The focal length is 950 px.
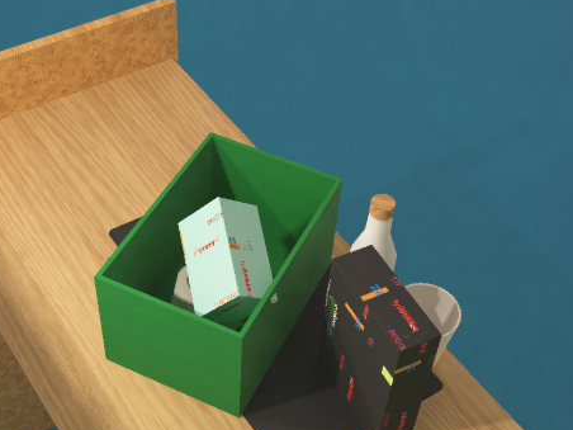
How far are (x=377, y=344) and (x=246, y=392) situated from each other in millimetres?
202

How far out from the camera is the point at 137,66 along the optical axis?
168.4 cm

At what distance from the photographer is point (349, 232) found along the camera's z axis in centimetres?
274.0

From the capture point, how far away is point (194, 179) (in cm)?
131.6

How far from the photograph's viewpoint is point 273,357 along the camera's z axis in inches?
49.76

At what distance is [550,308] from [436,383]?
4.668ft

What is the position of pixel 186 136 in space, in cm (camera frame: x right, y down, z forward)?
(-16.5, -13.0, 157.7)

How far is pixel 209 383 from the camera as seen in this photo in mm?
1180

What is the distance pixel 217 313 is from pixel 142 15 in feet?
2.21

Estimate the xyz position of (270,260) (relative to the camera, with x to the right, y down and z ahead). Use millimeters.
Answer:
(-23, 67, 1392)

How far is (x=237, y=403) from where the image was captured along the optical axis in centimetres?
118.3

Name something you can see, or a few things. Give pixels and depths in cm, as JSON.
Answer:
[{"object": "box", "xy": [226, 260], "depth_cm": 112.7}]

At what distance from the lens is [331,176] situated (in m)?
1.28

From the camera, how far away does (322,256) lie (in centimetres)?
133.2
